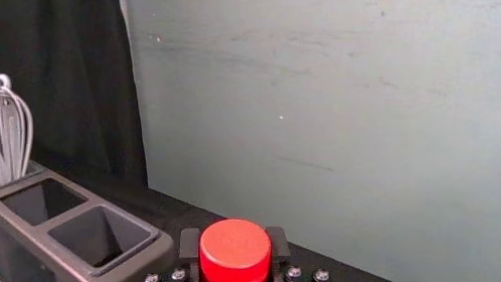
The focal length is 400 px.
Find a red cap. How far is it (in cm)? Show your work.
Position in the image: (234, 263)
Edge pixels: (199, 264), (271, 264)
Apparent span = 271 - 199 = 72 px
True span ≈ 2.4 cm
Depth = focal length * true span / apparent span = 400 * 2.4 / 72 = 13.3 cm
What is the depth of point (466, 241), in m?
0.651
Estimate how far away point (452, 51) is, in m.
0.590
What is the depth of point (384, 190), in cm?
71.3
